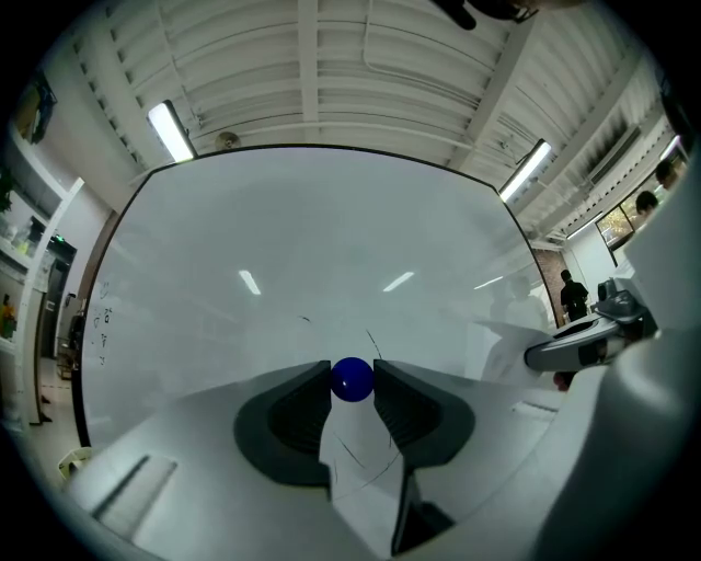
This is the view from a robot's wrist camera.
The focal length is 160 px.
Q1. The spot at (392, 274) is how far from the camera?
(1) 39.6 cm
(2) 23.1 cm
A1. 2

Q2. The spot at (272, 230) — depth?
(1) 99.7 cm
(2) 22.9 cm
(3) 47.8 cm
A2. 2

Q3. between the spot at (372, 206) and the magnet at (353, 379) which is further from camera
(1) the magnet at (353, 379)
(2) the spot at (372, 206)
A3. 2

Q4. Is the spot at (493, 329) located more distant from the camera compared to the spot at (325, 136)?
(1) Yes
(2) No
A4. 2

Q5. How far does the magnet at (353, 379) sit from the spot at (372, 206)?
(1) 102.5 cm
(2) 27.5 cm
(3) 14.2 cm
(4) 53.1 cm
A5. 2

Q6. Along the viewing direction, how far away is the spot at (344, 307)?
(1) 10.0 cm
(2) 5.0 cm
(3) 20.1 cm
A6. 3

Q7. distance from the spot at (344, 307) to the spot at (272, 230)?
(1) 10.7 cm
(2) 15.6 cm
A7. 2

Q8. What is the depth value of the spot at (376, 262)?
(1) 9.1 cm
(2) 14.6 cm
(3) 23.4 cm
A8. 3

